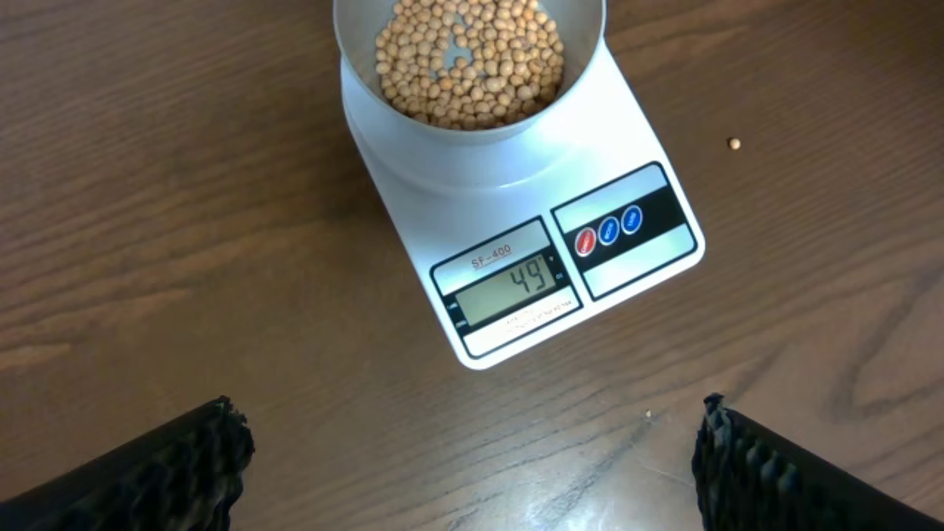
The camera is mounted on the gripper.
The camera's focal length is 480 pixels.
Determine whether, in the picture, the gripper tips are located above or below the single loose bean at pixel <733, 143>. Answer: below
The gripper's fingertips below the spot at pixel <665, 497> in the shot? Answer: no
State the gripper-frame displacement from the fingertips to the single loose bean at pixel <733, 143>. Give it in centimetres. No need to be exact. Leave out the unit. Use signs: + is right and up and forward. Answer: [16, 1, 22]
